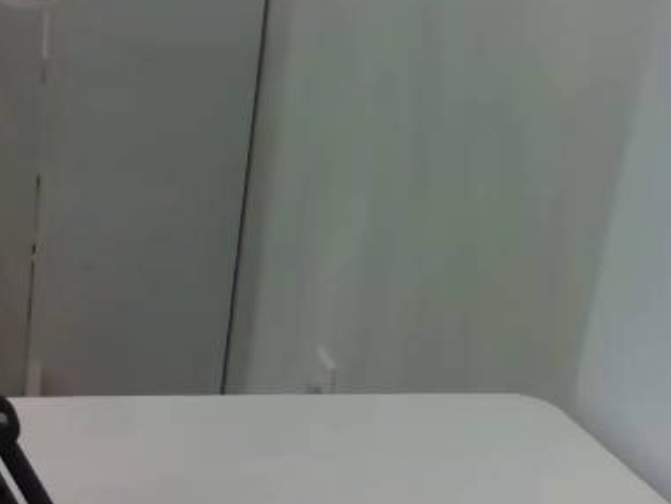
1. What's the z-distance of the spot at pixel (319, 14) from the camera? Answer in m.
By my estimate, the spot at pixel (319, 14) is 1.38 meters from the camera.
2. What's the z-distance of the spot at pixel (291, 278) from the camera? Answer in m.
By my estimate, the spot at pixel (291, 278) is 1.47 meters from the camera.
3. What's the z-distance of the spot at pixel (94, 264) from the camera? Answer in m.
By my estimate, the spot at pixel (94, 264) is 1.59 meters from the camera.
